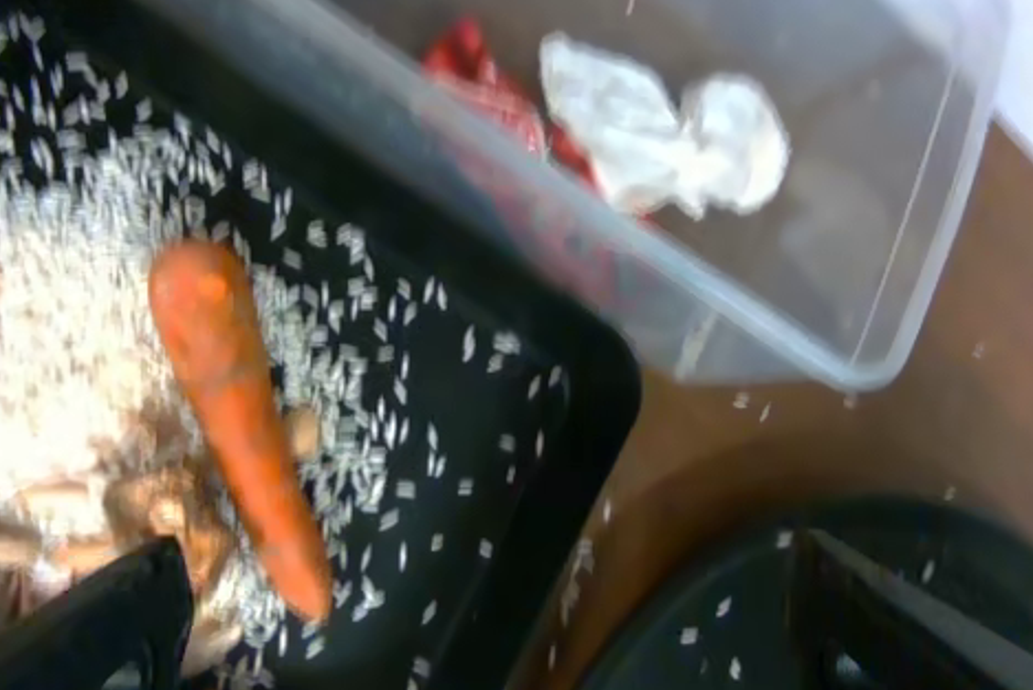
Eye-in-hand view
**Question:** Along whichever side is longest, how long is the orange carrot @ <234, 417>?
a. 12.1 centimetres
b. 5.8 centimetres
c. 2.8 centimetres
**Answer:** a

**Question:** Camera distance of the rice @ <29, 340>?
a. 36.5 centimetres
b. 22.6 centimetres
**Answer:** b

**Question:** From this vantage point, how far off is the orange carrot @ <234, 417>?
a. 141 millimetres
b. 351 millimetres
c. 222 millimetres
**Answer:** c

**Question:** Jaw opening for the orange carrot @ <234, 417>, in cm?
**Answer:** 2.4 centimetres

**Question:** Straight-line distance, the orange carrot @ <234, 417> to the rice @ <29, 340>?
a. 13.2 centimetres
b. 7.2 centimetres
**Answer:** b

